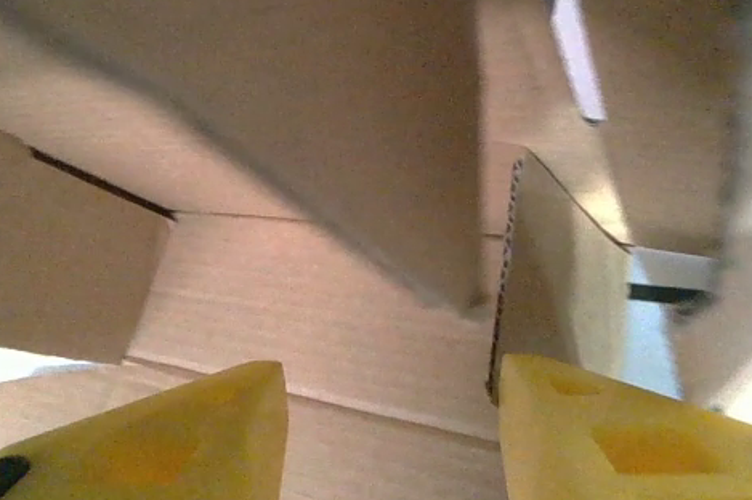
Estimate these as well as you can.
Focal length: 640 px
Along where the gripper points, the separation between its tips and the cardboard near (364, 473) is 3.1cm.
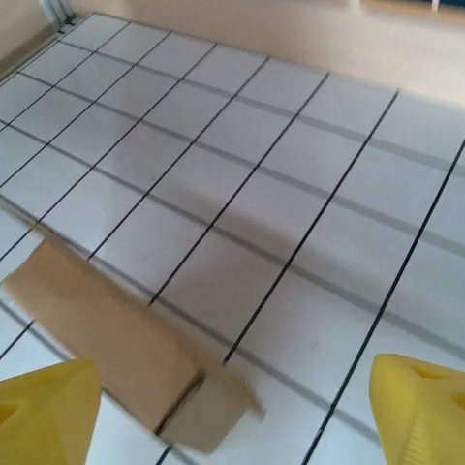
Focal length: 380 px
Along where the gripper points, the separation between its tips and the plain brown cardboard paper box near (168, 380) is 7.9cm.
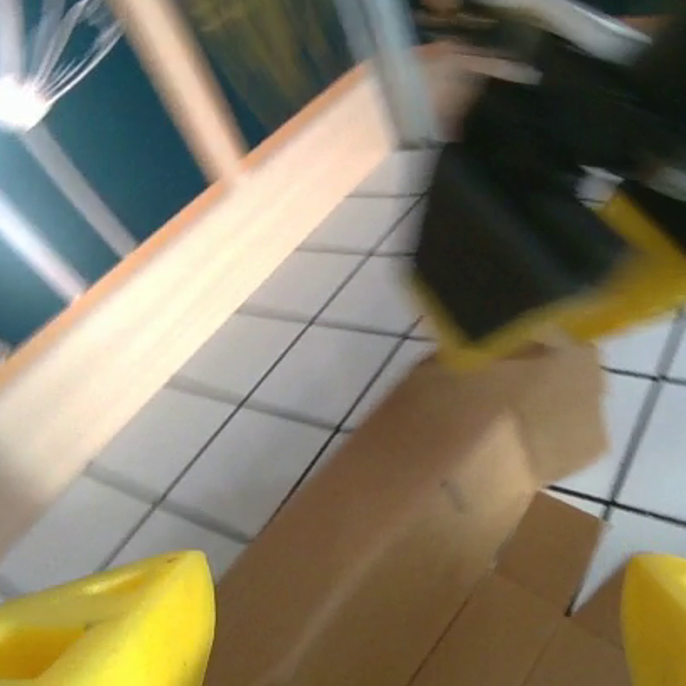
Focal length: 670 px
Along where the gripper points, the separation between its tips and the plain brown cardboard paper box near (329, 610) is 8.7cm.
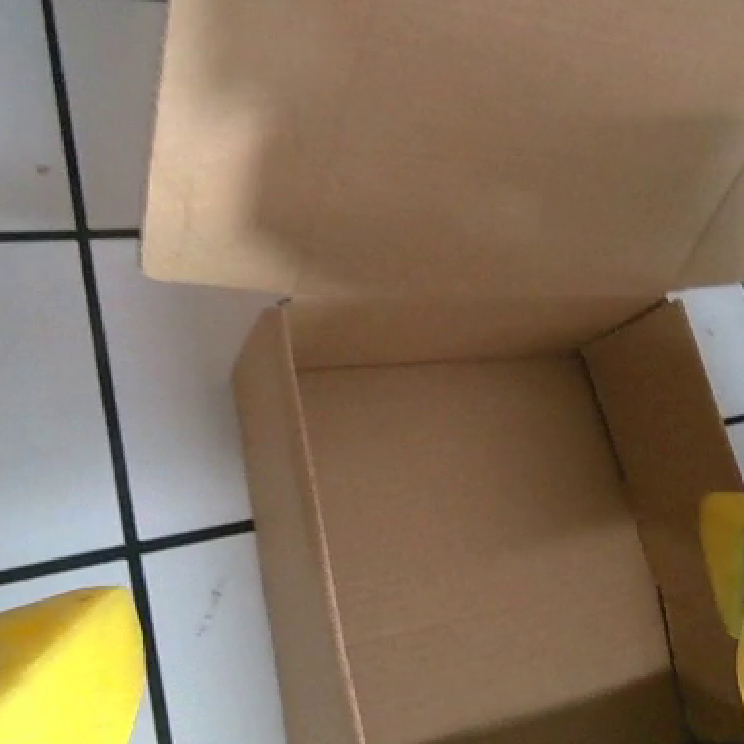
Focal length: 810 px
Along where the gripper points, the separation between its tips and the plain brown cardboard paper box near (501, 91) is 13.5cm.
